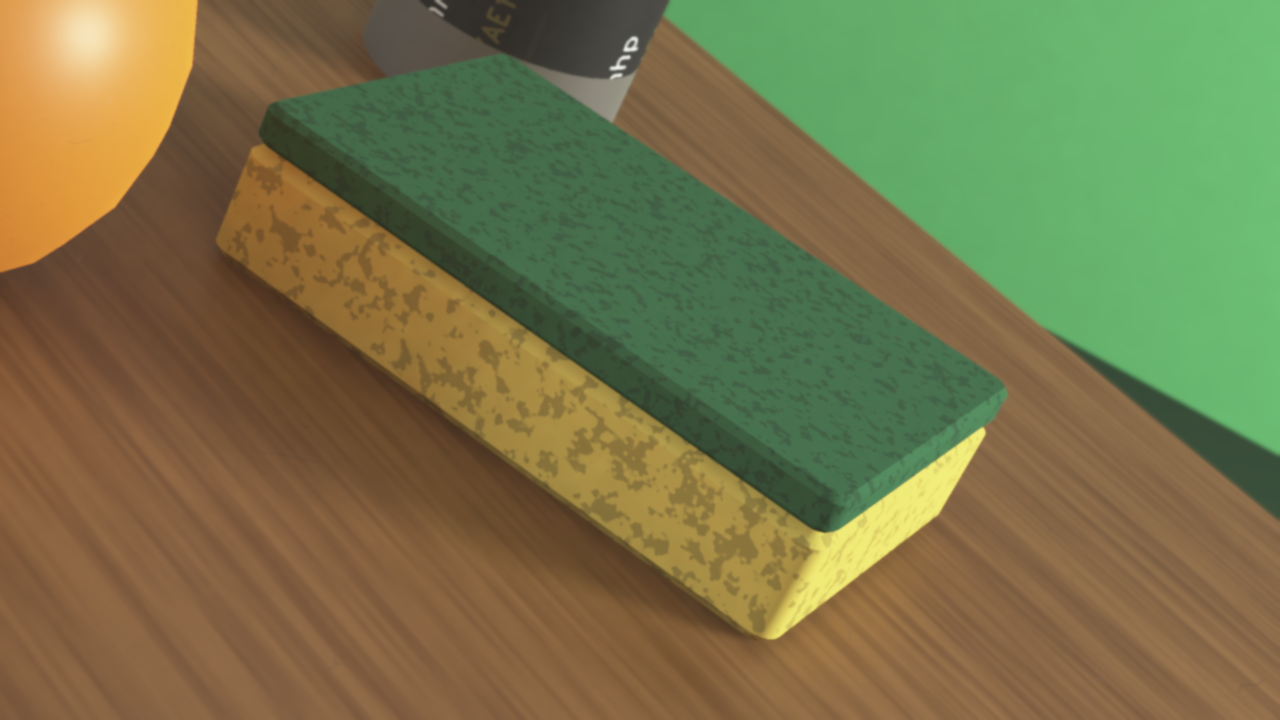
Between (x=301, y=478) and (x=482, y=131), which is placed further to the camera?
(x=482, y=131)

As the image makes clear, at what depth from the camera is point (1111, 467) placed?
1.298 ft

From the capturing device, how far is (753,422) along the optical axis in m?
0.296

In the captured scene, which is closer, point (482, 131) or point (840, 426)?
point (840, 426)

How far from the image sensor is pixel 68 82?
257mm

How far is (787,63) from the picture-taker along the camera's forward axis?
1.256 meters

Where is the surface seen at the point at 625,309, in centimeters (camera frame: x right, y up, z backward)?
(-0.2, 0.7, -30.8)

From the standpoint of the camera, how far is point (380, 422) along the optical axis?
0.308m

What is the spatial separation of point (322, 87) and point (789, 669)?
0.144 meters

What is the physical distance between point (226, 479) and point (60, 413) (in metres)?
0.021

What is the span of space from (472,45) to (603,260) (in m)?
0.090

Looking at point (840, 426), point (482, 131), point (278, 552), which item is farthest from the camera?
point (482, 131)

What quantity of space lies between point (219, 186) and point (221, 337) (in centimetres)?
4.3

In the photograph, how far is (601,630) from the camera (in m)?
0.288

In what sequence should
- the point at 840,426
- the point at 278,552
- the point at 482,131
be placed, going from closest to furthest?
the point at 278,552
the point at 840,426
the point at 482,131

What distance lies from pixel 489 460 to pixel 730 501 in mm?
35

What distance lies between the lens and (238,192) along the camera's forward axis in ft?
1.055

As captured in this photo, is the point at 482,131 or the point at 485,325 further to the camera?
the point at 482,131

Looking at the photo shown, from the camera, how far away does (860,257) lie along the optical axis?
0.428 meters

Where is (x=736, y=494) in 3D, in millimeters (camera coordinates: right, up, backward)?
(12, -17, -295)

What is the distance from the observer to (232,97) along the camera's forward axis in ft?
1.222

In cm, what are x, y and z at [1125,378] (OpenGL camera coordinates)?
(25.9, -1.0, -125.4)

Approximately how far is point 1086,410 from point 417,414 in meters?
0.146
